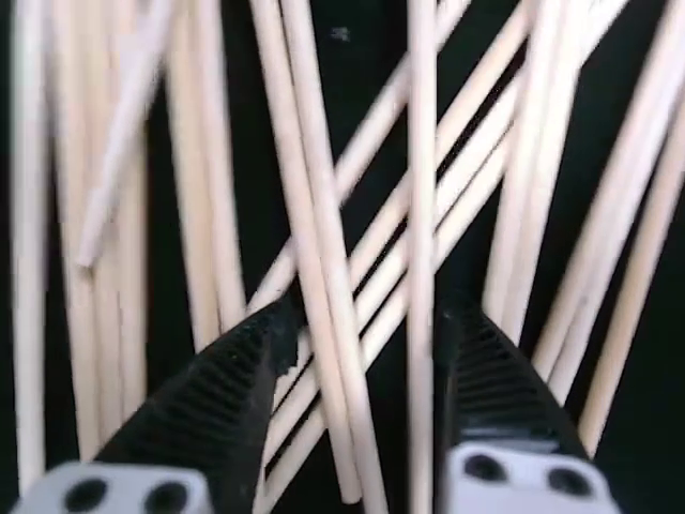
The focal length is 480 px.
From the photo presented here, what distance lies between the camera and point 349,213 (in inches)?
4.89

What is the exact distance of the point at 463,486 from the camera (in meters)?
0.075

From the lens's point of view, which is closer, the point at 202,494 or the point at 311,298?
the point at 202,494

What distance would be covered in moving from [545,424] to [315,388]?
0.209 ft

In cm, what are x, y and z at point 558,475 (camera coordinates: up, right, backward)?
(-3.5, 3.3, -7.8)

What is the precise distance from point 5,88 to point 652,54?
153 mm

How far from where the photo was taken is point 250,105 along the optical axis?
116mm

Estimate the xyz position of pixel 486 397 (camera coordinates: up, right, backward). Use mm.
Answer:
(-28, 26, -96)

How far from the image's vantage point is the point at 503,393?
97 millimetres

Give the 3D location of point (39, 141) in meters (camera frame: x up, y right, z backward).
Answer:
(0.027, -0.073, -0.112)

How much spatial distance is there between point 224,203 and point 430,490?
0.099 meters

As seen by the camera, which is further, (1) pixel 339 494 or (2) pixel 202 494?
(1) pixel 339 494

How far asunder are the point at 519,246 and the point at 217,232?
0.077 meters

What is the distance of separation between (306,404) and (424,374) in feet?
0.110

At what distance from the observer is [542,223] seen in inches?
4.87

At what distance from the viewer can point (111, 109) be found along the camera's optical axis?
11.2cm

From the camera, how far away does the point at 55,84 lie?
0.110 m

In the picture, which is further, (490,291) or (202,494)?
(490,291)

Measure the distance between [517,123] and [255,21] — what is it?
0.217 feet

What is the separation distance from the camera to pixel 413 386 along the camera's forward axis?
13.2cm

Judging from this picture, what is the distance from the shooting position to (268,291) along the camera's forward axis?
4.99 inches
